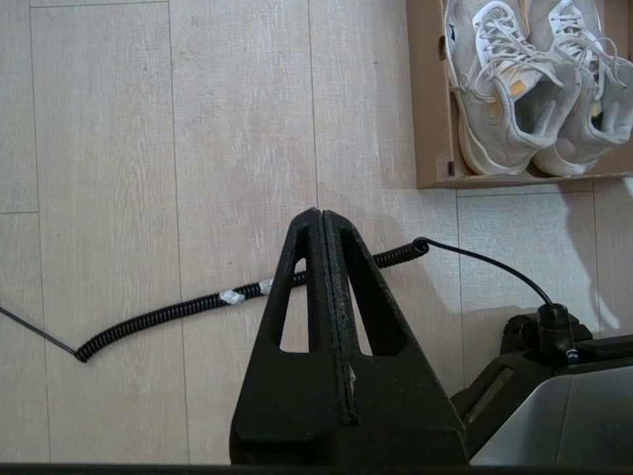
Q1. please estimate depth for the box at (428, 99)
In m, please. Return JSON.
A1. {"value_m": 0.599}

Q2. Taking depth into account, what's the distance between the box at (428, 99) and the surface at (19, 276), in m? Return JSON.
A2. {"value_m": 0.644}

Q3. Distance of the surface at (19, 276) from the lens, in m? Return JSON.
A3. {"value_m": 0.604}

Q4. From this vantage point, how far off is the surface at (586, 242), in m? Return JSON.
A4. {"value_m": 0.685}

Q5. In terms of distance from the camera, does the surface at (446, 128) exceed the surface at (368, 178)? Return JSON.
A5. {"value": false}

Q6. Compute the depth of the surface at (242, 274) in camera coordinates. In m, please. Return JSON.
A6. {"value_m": 0.636}

